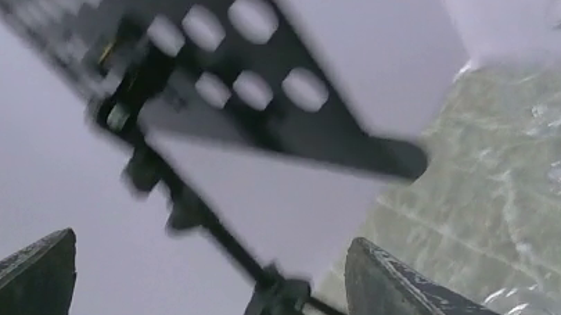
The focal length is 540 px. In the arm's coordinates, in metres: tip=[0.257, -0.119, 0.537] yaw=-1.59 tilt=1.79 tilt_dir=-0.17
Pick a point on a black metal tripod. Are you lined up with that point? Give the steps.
Black metal tripod: at (280, 297)
Spot straight below the gripper: below the picture
Gap right in the picture: about -0.100 m
Gap up in the picture: about 0.213 m
Picture right, in the arm's axes = (cos(yaw), sin(yaw)) = (cos(-1.59), sin(-1.59)) = (-0.019, -1.000)
Picture up, in the arm's axes = (-sin(yaw), cos(yaw)) = (1.000, -0.019)
Move = gap right * picture right + gap up * picture up = -0.100 * (-0.019, -1.000) + 0.213 * (1.000, -0.019) = (0.215, 0.096) m
New position = tip + move = (0.257, -0.119) + (0.215, 0.096) = (0.472, -0.023) m
Length of the move = sqrt(0.215^2 + 0.096^2) = 0.235 m
Lined up (within 0.02 m)? 0.235 >= 0.02, so no
